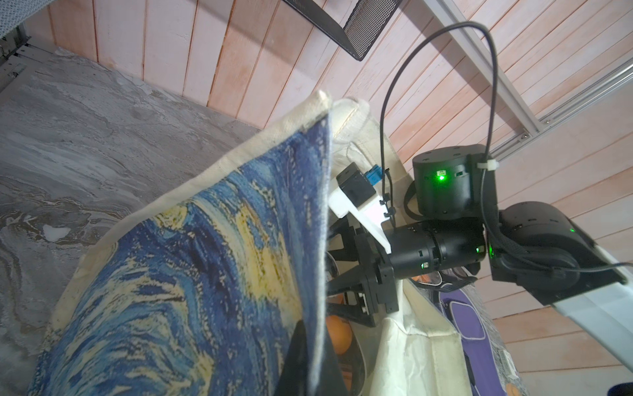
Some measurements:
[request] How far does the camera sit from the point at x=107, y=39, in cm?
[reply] It's roughly 37.4 cm from the lens.
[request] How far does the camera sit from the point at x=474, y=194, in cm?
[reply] It's roughly 19.0 cm from the lens.
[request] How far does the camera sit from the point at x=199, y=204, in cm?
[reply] It's roughly 15.3 cm from the lens.
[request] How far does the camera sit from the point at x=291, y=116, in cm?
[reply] It's roughly 12.1 cm from the lens.
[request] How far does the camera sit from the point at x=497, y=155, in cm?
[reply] It's roughly 76.5 cm from the lens.
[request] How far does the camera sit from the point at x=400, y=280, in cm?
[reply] It's roughly 22.7 cm from the lens.
